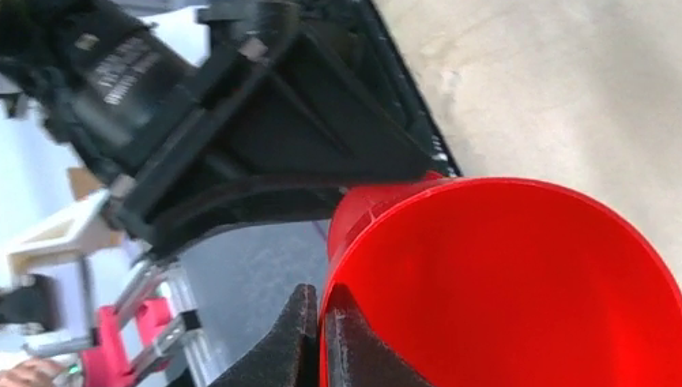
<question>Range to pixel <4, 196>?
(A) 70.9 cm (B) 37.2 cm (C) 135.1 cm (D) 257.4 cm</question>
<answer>(D) 257.4 cm</answer>
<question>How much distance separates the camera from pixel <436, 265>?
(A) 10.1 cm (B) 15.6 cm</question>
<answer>(B) 15.6 cm</answer>
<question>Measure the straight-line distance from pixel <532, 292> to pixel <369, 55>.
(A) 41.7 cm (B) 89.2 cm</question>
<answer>(A) 41.7 cm</answer>
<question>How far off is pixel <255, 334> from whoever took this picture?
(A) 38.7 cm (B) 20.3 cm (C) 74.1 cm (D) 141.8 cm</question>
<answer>(C) 74.1 cm</answer>
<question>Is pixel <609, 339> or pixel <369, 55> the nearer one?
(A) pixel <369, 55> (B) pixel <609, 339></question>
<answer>(B) pixel <609, 339></answer>
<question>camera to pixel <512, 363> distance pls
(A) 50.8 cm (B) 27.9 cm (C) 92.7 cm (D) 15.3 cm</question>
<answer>(D) 15.3 cm</answer>
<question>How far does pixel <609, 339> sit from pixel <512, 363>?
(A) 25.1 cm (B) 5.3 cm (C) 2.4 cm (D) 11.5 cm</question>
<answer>(C) 2.4 cm</answer>
